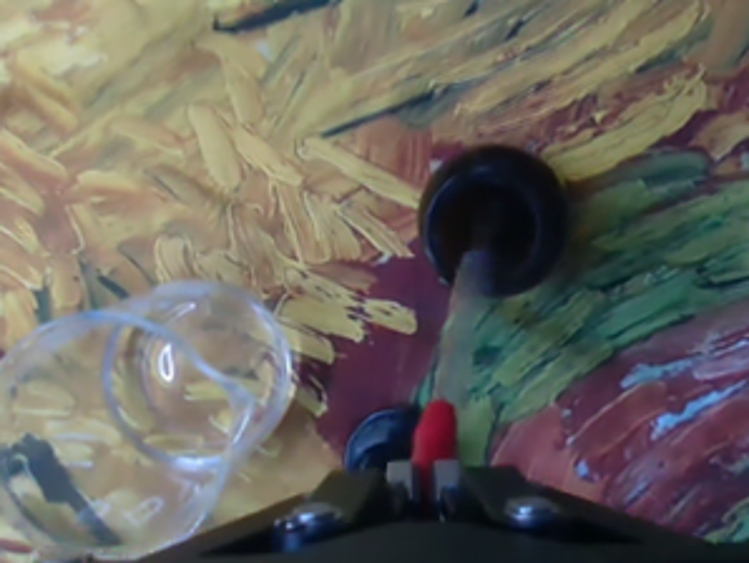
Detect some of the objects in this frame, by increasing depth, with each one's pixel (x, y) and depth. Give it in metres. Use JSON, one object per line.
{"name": "black round knob", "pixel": [508, 204], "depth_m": 0.376}
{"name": "black round knob", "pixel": [383, 438], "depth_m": 0.459}

